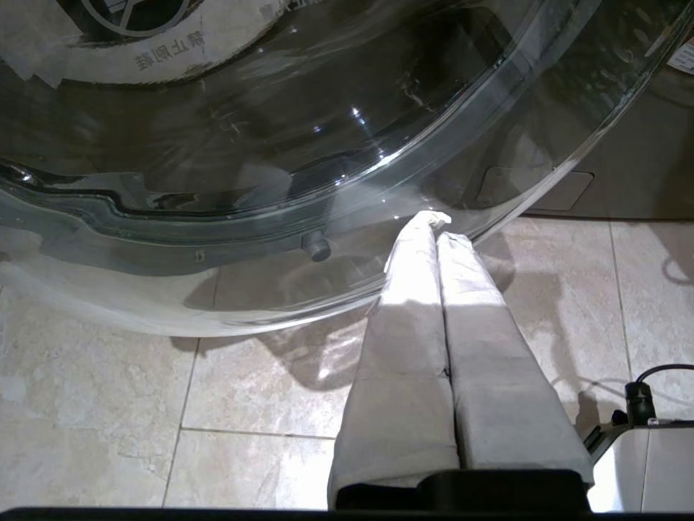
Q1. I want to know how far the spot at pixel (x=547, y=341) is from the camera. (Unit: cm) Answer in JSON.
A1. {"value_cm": 69.6}

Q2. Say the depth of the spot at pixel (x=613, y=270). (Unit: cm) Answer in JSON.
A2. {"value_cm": 73.5}

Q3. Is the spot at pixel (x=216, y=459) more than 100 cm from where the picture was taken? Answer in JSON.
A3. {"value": false}

